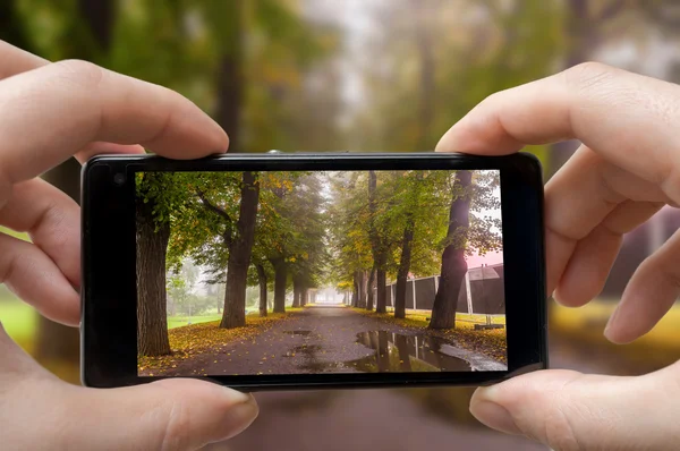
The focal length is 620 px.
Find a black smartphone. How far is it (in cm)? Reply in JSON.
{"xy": [312, 269], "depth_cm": 19.4}
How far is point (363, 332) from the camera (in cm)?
19.1
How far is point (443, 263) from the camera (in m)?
0.194
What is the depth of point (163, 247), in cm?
18.5
